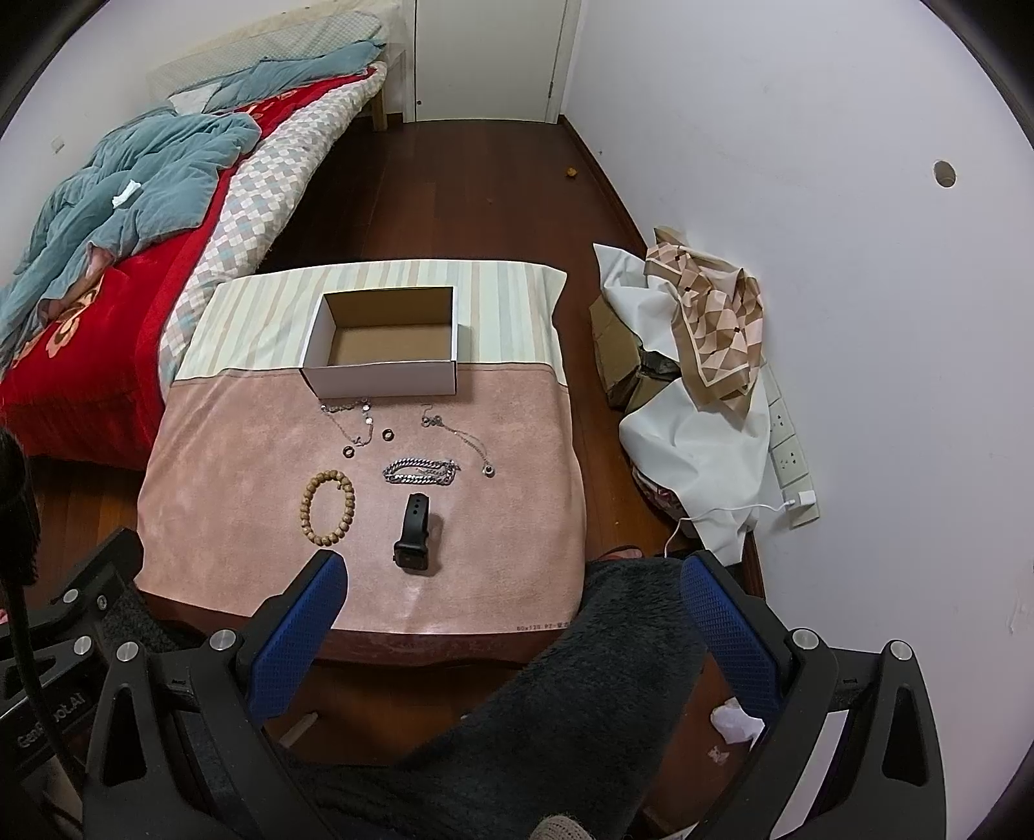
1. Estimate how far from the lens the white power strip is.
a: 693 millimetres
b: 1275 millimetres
a
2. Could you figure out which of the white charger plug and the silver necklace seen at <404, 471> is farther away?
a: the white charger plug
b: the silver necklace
a
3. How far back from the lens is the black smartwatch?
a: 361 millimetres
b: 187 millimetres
a
